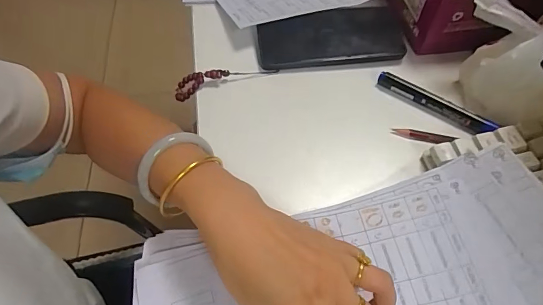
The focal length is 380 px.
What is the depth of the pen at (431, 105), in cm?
40.0
